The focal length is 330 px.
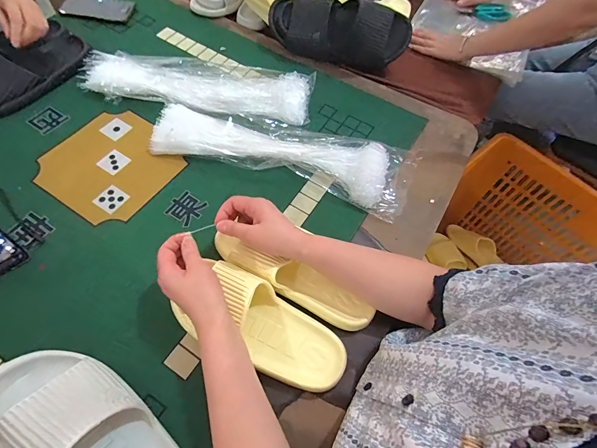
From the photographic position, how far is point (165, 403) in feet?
1.39

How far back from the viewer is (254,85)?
0.65 metres

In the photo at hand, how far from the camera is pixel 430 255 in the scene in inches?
41.20

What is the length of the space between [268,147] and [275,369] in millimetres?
381

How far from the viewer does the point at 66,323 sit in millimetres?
466

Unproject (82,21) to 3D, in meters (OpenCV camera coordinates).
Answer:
(-0.515, -0.483, 0.783)

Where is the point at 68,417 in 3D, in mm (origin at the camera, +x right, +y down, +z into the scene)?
(-230, 193, 328)

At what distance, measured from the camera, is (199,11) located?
2.697 feet

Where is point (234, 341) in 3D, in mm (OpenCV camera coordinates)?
(-77, 142, 397)

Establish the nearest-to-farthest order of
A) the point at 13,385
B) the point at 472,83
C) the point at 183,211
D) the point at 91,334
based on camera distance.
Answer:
the point at 13,385, the point at 91,334, the point at 183,211, the point at 472,83

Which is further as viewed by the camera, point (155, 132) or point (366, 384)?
point (155, 132)

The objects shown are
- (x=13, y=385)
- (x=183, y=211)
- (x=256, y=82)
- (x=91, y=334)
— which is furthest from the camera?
(x=256, y=82)

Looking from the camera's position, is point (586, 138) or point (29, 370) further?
point (586, 138)

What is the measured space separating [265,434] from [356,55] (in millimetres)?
737

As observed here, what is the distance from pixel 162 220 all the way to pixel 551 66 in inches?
47.29

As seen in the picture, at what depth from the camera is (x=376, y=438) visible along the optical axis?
0.981 feet

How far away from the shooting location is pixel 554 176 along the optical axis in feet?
2.67

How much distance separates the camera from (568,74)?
79.4 centimetres

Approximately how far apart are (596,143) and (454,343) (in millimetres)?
839

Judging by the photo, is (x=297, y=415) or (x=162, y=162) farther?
(x=162, y=162)

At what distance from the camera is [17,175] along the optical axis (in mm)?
578

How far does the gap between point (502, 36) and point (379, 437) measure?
32.56 inches

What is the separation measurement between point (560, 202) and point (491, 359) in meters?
0.80
